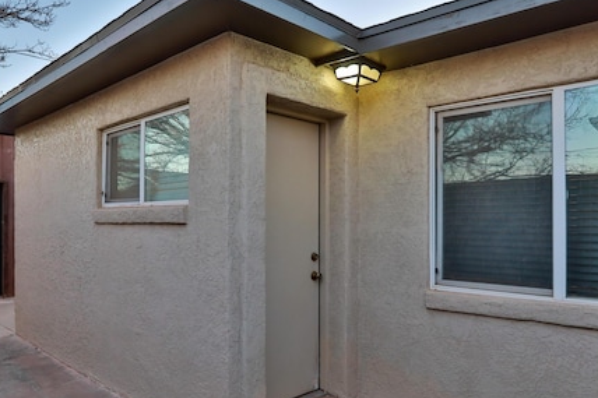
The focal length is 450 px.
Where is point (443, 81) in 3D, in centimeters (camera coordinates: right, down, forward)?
(112, -90, 340)

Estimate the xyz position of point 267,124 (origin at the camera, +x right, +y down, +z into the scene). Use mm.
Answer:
(-238, -584, 3628)

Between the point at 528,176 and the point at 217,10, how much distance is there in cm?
234

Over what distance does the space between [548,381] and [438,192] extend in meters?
1.54

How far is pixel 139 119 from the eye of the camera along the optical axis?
4.22 m

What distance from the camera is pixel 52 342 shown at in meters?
5.46

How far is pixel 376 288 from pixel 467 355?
90 centimetres

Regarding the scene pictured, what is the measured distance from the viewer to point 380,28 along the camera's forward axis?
3318 millimetres

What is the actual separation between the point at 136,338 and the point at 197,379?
95 cm

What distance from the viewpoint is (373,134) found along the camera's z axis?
3833 millimetres

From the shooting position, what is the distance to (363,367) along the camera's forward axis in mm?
3787

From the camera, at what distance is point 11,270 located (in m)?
9.80

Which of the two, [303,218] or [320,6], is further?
[303,218]

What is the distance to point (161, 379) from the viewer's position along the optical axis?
367 cm

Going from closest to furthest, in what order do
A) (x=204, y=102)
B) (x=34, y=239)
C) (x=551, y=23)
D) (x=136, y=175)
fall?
(x=551, y=23), (x=204, y=102), (x=136, y=175), (x=34, y=239)

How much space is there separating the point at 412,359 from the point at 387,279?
2.17ft

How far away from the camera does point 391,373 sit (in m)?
3.60

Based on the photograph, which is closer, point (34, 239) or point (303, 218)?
point (303, 218)

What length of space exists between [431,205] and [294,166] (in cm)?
118

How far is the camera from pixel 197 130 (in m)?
3.42

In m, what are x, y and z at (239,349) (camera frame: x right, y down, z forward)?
(-0.40, 1.04, 3.08)

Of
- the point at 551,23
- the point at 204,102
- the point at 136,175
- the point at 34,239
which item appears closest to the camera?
the point at 551,23

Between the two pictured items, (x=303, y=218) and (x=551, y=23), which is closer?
(x=551, y=23)
